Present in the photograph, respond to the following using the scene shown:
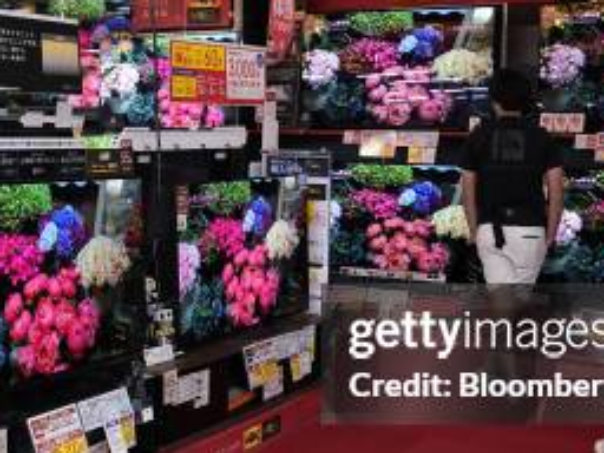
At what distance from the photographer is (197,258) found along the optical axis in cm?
450

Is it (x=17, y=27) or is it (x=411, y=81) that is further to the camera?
(x=411, y=81)

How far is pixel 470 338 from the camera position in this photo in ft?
15.4

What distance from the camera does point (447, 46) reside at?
7642 mm

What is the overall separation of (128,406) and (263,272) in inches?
52.3

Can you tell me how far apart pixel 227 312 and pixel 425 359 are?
3.19 ft

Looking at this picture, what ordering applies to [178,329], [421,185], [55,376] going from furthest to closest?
[421,185] → [178,329] → [55,376]

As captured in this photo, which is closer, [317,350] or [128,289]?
[128,289]

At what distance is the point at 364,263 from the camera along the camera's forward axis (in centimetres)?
789

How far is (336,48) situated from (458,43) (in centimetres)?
96

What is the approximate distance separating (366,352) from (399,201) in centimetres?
312

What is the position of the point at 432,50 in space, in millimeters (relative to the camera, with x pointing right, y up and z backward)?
(959, 1305, -7655)

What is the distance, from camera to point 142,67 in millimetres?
7705

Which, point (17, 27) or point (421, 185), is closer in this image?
point (17, 27)

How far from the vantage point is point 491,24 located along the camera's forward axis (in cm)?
756

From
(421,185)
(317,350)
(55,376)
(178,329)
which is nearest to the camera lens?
(55,376)

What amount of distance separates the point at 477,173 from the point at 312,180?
958 millimetres

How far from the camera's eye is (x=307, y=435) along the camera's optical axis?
16.7 ft

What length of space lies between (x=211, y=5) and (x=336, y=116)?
1331 millimetres

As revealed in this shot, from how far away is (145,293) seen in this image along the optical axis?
4037 millimetres

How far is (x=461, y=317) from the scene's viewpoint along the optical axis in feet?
15.8

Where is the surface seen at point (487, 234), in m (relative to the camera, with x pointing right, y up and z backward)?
(1.01, -0.04, -5.75)

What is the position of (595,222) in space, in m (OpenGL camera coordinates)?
(1.99, 0.03, -7.24)
